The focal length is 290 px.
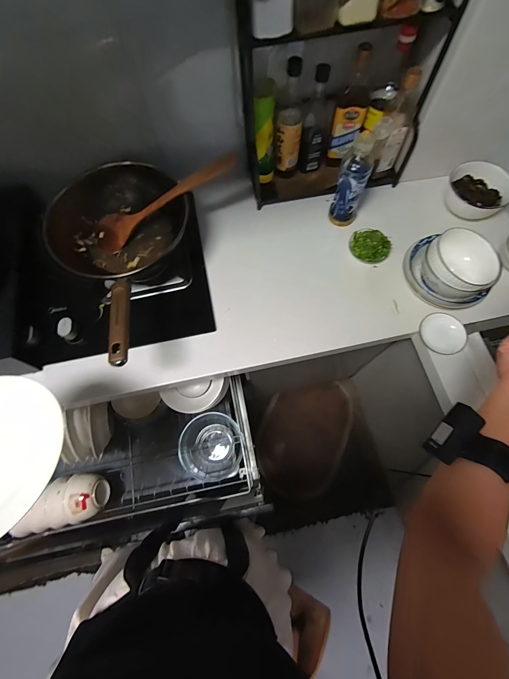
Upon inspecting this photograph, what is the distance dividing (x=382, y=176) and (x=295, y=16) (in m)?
0.425

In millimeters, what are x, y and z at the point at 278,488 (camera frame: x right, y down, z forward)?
(101, 636, 1245)

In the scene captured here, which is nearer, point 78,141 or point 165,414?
point 165,414

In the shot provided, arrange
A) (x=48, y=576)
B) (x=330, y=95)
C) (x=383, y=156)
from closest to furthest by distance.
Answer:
1. (x=330, y=95)
2. (x=383, y=156)
3. (x=48, y=576)

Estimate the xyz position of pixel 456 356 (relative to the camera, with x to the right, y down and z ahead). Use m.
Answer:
(0.445, 0.038, 0.644)

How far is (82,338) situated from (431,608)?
744 mm

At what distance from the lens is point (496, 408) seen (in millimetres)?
371

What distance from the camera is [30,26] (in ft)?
3.049

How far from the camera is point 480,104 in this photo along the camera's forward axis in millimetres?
649

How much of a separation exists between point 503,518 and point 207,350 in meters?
0.560

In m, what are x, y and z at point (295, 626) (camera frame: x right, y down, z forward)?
(0.132, 0.914, 0.931)

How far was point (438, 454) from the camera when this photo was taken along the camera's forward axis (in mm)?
346

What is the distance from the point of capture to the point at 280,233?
0.797 meters

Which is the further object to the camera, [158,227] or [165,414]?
[165,414]

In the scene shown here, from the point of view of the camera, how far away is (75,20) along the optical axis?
36.74 inches

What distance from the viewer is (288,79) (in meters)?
0.639

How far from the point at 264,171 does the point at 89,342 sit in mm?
623

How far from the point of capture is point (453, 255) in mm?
654

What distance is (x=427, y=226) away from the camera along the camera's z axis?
807 millimetres

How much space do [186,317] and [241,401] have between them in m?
0.306

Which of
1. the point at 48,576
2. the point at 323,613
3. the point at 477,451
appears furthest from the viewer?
the point at 48,576

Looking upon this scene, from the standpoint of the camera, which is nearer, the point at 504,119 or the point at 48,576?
the point at 504,119

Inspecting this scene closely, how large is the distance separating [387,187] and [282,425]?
985mm
